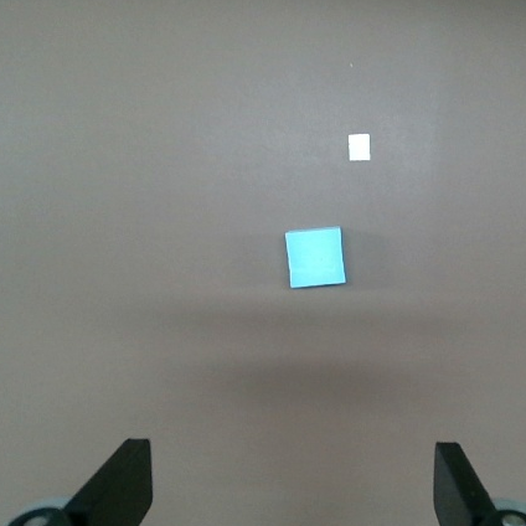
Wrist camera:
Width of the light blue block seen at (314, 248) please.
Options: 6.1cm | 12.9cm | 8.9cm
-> 6.1cm
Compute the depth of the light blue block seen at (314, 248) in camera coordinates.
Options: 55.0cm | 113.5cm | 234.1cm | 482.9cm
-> 55.0cm
